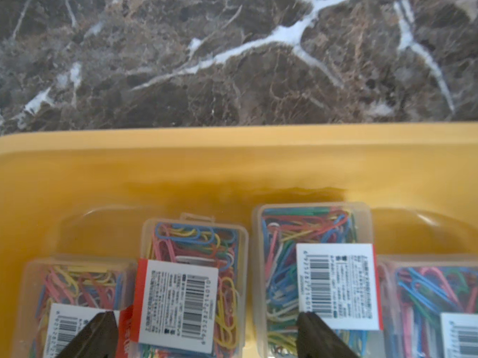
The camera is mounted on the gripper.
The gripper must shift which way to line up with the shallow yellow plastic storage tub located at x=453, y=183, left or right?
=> right
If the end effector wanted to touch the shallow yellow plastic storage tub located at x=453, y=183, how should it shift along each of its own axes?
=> Right: 3.9 inches / up: 1.8 inches / forward: 1.0 inches.
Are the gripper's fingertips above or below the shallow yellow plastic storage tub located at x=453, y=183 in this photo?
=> Below.
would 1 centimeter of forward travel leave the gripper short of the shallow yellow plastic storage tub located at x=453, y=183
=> Yes.
